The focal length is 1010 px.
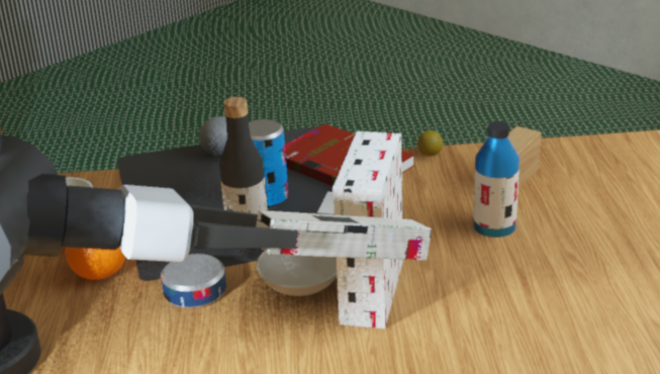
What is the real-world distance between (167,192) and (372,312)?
35.2 centimetres

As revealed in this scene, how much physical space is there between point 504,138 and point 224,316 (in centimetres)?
45.4

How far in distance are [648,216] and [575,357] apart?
35.9cm

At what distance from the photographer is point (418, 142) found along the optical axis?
1.669 meters

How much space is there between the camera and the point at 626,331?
126.0 centimetres

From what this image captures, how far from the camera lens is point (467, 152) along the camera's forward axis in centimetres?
169.2

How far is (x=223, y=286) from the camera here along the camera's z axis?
1358mm

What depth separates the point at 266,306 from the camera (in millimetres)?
1338

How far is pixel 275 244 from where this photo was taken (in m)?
1.042

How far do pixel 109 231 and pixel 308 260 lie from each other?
0.460m

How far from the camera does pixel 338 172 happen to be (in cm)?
160.6

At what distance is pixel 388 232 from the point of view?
3.624 ft

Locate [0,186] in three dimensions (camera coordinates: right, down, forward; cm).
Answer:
(-30.3, -0.1, 93.5)

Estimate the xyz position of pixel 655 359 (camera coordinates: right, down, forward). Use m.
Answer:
(0.390, 0.207, 1.210)

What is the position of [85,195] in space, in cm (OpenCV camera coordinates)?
(-23.8, 0.8, 99.0)

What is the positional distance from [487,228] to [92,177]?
659 mm

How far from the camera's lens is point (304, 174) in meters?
1.641
